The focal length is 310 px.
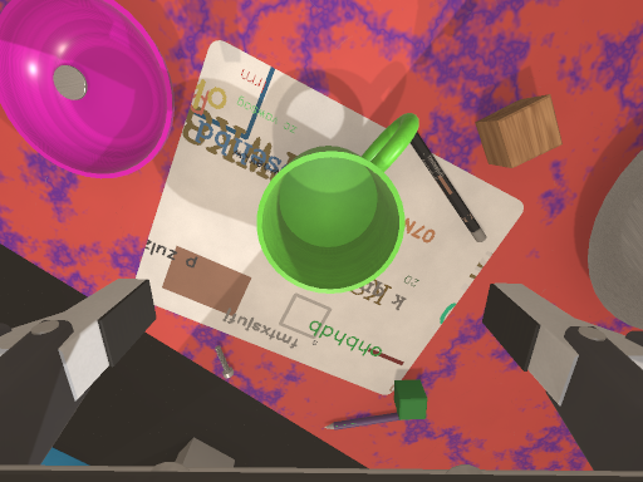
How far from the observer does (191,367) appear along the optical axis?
1417mm

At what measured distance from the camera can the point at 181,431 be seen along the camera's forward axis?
5.087ft

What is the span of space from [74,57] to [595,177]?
1.256ft

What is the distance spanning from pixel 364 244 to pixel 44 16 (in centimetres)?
24.5

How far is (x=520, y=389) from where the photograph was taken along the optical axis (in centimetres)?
30.3

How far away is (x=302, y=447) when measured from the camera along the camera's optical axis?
5.206 ft

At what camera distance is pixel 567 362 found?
0.066 meters

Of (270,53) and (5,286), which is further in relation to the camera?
(5,286)

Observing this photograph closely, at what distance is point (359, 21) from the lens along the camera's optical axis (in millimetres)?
201

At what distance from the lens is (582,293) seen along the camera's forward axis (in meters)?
0.267

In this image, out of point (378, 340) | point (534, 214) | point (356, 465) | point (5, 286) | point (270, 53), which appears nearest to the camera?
point (270, 53)

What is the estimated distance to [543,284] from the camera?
26.4cm

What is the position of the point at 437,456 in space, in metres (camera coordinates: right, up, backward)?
(0.127, -0.235, -0.333)

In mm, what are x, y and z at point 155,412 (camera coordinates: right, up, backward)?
(-821, -846, -1509)

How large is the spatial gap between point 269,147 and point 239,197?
4.6 centimetres

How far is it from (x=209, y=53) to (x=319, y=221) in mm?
139

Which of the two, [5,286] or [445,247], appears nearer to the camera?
[445,247]
